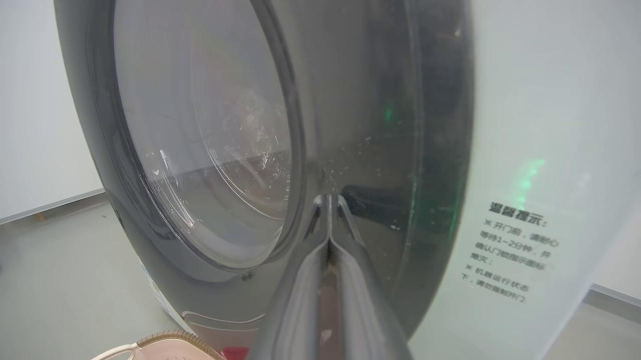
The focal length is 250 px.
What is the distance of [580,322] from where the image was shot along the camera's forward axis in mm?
549

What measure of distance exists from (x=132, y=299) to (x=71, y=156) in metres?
0.61

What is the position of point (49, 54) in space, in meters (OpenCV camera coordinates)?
(-0.868, -0.472, 0.740)

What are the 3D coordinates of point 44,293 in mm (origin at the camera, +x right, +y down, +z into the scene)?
(-707, 239, 602)

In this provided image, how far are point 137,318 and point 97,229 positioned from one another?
51.4 centimetres

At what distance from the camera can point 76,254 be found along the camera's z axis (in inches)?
29.17

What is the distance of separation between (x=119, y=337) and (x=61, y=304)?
221mm

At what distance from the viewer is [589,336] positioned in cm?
51.7

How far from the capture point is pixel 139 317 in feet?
1.81

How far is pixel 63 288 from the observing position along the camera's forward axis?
0.62 m

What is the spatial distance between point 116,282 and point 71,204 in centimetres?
47.9

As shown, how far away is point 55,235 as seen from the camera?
0.81m

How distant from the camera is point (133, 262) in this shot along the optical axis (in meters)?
0.72

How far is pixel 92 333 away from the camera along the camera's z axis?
0.51 meters

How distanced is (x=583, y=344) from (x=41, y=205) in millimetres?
1544

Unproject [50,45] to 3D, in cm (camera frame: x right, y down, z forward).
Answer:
(-86.4, -50.1, 73.6)

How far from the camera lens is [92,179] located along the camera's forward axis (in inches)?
35.04
